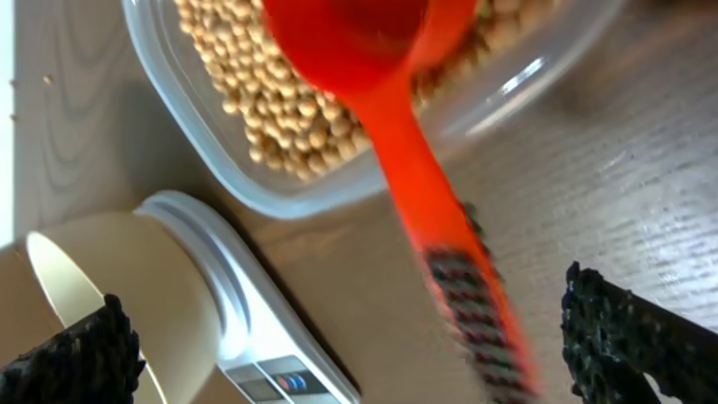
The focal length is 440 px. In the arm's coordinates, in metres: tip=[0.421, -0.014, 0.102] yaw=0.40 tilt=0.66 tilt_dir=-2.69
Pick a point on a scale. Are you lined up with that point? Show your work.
Scale: pixel (285, 373)
Spot straight below the gripper: (504, 159)
Error right in the image ≈ -0.125 m
Error up in the image ≈ -0.213 m
Image right, in the arm's axes = (cos(yaw), sin(yaw)) = (cos(0.40), sin(0.40)) = (0.921, 0.389)
Image up, in the arm's axes = (-sin(yaw), cos(yaw)) = (-0.389, 0.921)
Move = error right · image right + error up · image up = -0.125 · (0.921, 0.389) + (-0.213) · (-0.389, 0.921) = (-0.032, -0.245) m
Goal = tip + move = (0.421, -0.014) + (-0.032, -0.245) = (0.389, -0.259) m
Distance to move = √((-0.032)² + (-0.245)²) = 0.247 m
Lined up (within 0.02 m)? 0.247 ≥ 0.02, so no
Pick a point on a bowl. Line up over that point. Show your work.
Bowl: pixel (526, 70)
Spot straight below the gripper: (504, 159)
Error right in the image ≈ 0.017 m
Error up in the image ≈ 0.050 m
Image right, in the arm's axes = (cos(yaw), sin(yaw)) = (cos(0.40), sin(0.40)) = (0.921, 0.389)
Image up, in the arm's axes = (-sin(yaw), cos(yaw)) = (-0.389, 0.921)
Move = error right · image right + error up · image up = 0.017 · (0.921, 0.389) + 0.050 · (-0.389, 0.921) = (-0.004, 0.053) m
Goal = tip + move = (0.421, -0.014) + (-0.004, 0.053) = (0.417, 0.039) m
Distance to move = √((-0.004)² + 0.053²) = 0.053 m
Lined up to begin with (within 0.02 m)? 0.053 ≥ 0.02, so no
